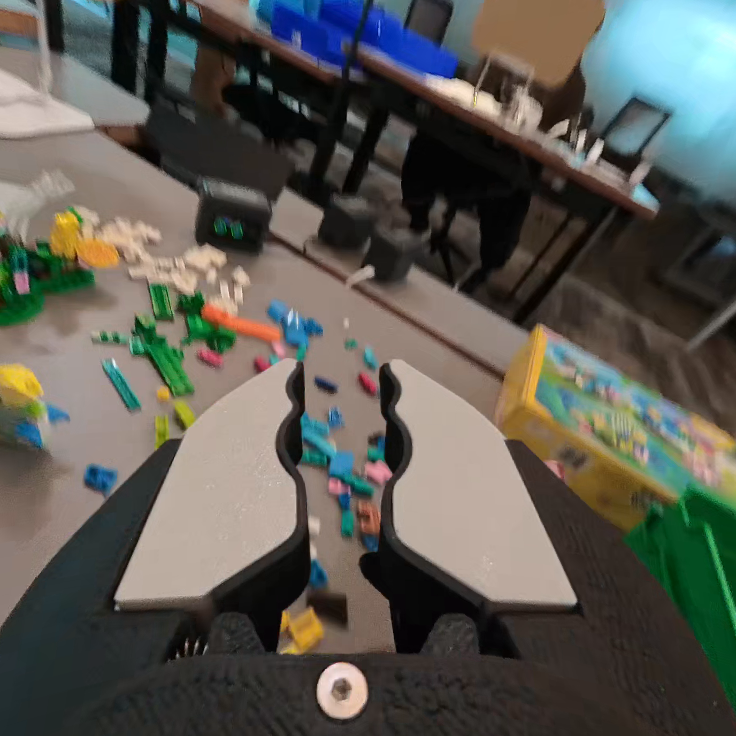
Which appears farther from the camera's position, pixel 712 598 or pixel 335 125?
pixel 335 125

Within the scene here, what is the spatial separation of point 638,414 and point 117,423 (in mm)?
483

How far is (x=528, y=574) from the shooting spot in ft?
0.219

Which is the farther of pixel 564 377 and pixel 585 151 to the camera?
pixel 585 151

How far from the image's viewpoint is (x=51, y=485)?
0.757 feet

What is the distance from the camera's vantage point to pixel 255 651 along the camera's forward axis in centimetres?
5.4

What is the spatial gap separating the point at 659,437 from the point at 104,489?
0.483 m

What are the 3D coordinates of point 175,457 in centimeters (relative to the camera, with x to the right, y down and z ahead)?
(-4.0, 1.9, 8.7)

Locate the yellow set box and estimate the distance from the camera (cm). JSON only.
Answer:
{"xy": [621, 439], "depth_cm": 40.8}

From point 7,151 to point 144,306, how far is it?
0.283 meters

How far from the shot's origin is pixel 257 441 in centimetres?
9.2

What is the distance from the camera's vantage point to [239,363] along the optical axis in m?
0.367

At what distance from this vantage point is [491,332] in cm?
61.7

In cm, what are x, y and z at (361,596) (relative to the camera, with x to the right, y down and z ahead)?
(-0.5, 14.1, 25.8)

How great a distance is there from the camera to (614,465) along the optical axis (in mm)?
382

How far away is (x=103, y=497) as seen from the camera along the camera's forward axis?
0.782ft

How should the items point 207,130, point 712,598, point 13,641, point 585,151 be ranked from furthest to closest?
point 585,151
point 207,130
point 712,598
point 13,641

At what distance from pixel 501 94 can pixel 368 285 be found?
141.5 cm
